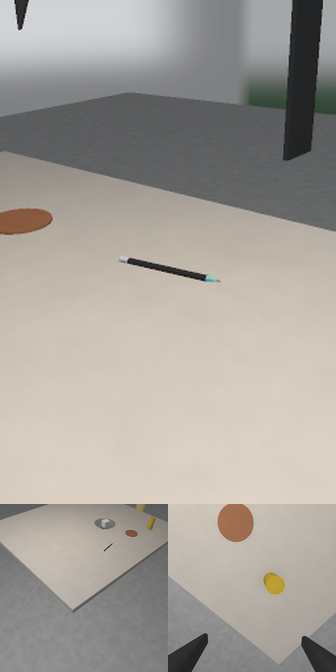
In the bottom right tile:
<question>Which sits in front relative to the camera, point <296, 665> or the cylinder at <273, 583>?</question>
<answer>cylinder at <273, 583></answer>
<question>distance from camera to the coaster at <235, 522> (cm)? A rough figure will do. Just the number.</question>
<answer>32</answer>
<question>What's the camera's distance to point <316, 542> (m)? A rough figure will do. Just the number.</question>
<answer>0.32</answer>
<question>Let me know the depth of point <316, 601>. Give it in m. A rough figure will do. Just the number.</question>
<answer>0.35</answer>
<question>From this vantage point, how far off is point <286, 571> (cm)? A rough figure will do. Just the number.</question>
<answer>34</answer>
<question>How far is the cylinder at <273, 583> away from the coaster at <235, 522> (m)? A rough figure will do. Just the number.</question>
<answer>0.18</answer>
